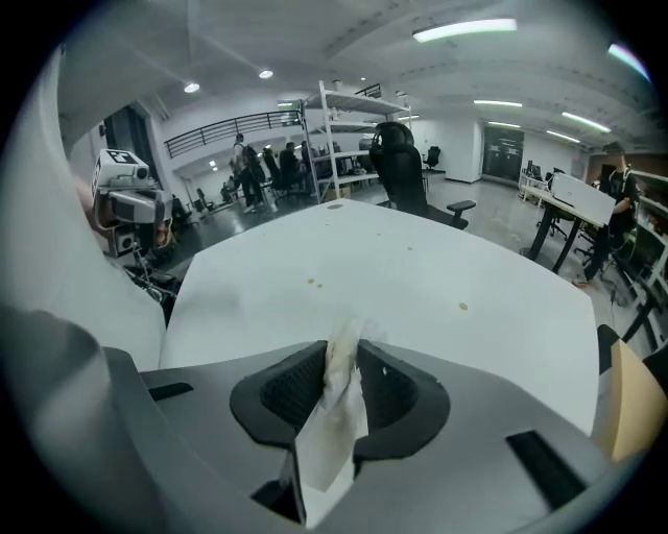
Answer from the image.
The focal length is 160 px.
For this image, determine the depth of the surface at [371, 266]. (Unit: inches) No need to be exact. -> 10 in
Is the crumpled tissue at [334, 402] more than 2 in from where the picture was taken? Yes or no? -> yes
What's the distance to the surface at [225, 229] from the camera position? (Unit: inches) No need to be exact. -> 94 in
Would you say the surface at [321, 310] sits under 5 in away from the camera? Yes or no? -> no
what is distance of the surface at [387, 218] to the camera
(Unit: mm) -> 391 mm
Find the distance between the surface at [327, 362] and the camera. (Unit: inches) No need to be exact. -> 4 in
